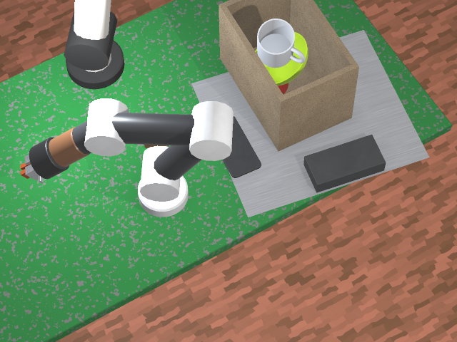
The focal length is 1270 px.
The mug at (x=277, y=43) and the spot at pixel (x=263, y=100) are 0.14 m apart.
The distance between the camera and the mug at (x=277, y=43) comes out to 2.97 m.
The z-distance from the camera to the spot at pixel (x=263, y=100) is 2.93 m.
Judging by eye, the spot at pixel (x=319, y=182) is 2.91 m from the camera.
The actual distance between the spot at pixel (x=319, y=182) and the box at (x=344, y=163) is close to 0.08 m.
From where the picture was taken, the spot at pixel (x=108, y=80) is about 3.07 m away.
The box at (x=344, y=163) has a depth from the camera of 2.93 m.
